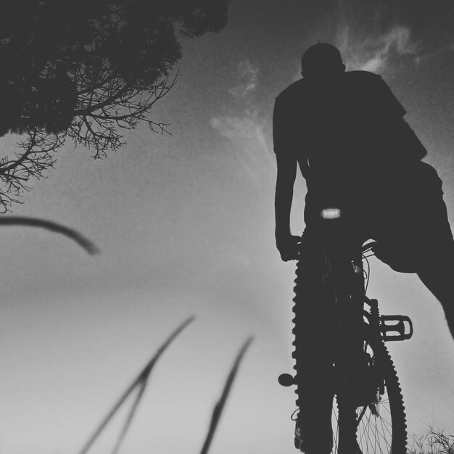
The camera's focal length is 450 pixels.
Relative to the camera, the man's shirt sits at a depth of 1.55 meters.
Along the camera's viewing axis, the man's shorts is 1.44 meters out.
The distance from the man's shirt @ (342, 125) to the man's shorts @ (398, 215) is 0.36 meters.
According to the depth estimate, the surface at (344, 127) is 1.55 meters from the camera.
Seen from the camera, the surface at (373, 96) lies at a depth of 1.55 meters.
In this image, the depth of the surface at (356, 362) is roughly 1.56 meters.
